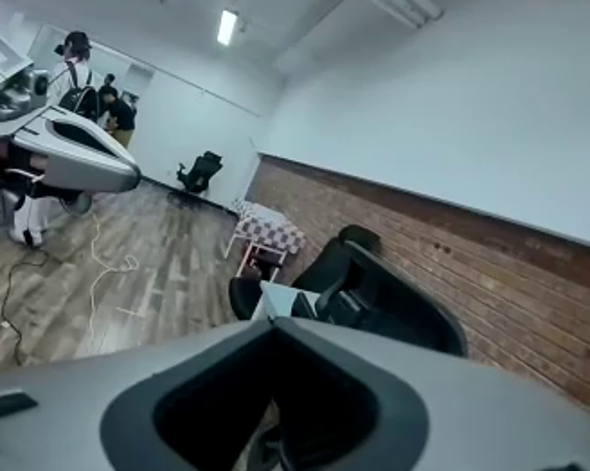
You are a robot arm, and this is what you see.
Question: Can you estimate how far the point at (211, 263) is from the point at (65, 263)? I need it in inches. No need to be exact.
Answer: approx. 56 in

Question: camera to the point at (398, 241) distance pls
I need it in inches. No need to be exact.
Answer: approx. 61 in

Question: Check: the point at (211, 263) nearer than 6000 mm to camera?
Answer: yes

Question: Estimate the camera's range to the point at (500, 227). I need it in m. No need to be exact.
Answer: approx. 1.04 m

